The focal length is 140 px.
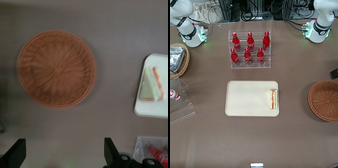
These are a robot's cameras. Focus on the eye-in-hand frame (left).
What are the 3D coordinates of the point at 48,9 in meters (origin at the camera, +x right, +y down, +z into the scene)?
(-0.133, -0.279, 0.511)

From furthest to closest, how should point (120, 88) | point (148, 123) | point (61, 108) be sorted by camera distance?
point (148, 123)
point (120, 88)
point (61, 108)

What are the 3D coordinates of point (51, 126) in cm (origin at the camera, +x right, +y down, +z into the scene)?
(-14.6, 19.4, 61.7)

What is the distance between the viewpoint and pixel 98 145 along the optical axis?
64.2 centimetres

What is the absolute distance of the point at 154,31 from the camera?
53.2cm

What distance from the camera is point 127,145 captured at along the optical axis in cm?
64.3

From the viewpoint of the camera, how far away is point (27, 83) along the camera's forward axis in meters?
0.531

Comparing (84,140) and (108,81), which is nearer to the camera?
(108,81)

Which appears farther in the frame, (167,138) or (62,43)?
(167,138)

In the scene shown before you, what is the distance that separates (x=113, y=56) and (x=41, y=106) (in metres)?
0.374

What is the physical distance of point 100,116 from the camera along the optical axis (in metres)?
0.608

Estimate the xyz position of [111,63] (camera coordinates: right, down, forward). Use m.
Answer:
(0.114, -0.083, 0.558)

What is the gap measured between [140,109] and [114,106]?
0.118 m

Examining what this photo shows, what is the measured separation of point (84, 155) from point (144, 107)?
0.366 metres

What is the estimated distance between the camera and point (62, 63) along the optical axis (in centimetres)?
54.2

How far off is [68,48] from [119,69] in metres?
0.226

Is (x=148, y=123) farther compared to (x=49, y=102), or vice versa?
(x=148, y=123)

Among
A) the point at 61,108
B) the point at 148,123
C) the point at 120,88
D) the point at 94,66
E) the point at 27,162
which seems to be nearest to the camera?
the point at 94,66

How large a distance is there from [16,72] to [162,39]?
60.7 centimetres

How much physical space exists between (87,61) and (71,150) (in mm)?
427

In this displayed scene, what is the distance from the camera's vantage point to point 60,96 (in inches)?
22.35

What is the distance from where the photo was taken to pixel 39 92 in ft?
1.810

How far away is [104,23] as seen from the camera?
52.4cm
